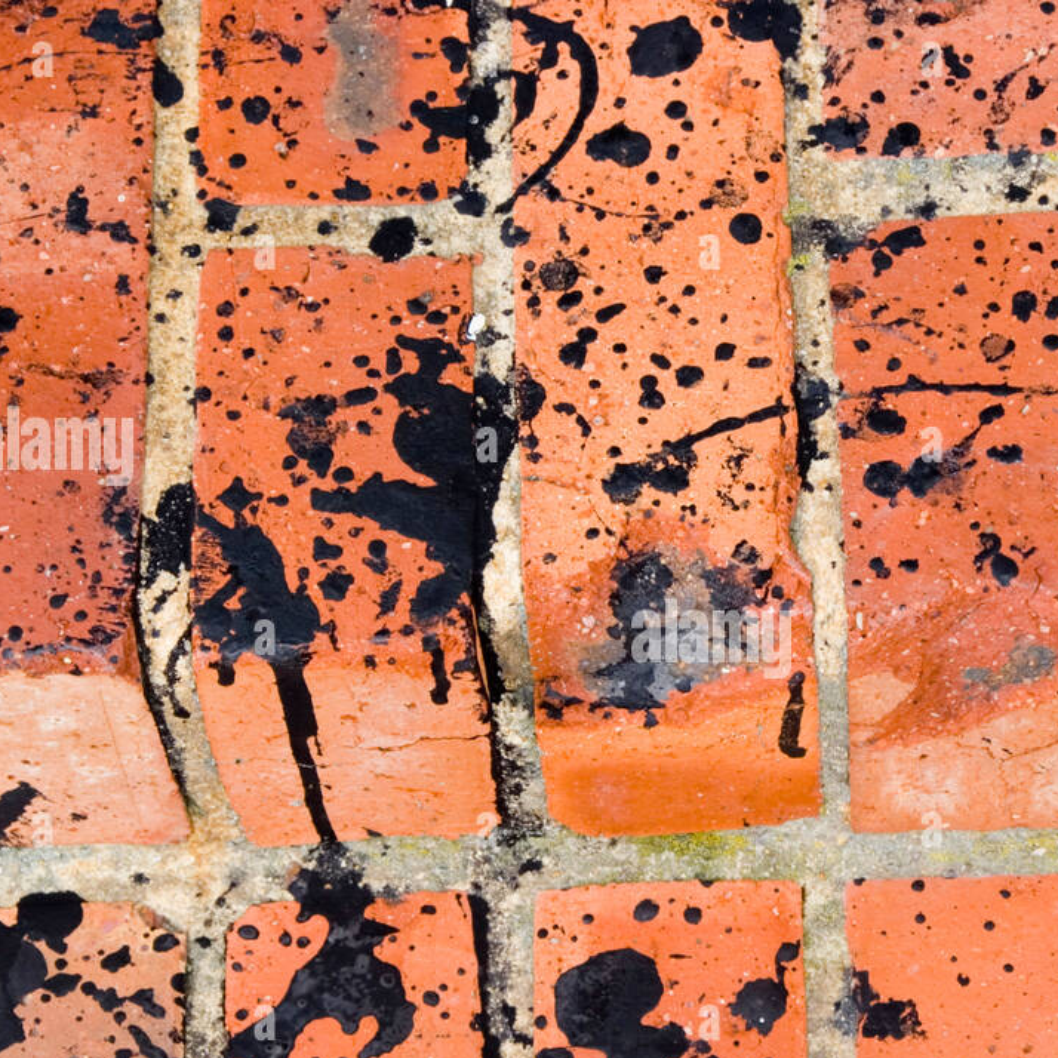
* **distance camera to the red brick at (983, 525):** 49.4 centimetres.
* **camera range to point (14, 76):** 51.6 centimetres.
* **lens-to-point (793, 766) distance:** 51.0 centimetres.
* **camera range to point (713, 28):** 51.2 centimetres.
* **point (362, 523) camera depth:** 49.5 centimetres.
* **distance point (713, 28) to the red brick at (983, 525):** 13.9 centimetres.
* **point (362, 523) distance from point (793, 766):** 11.8 centimetres.
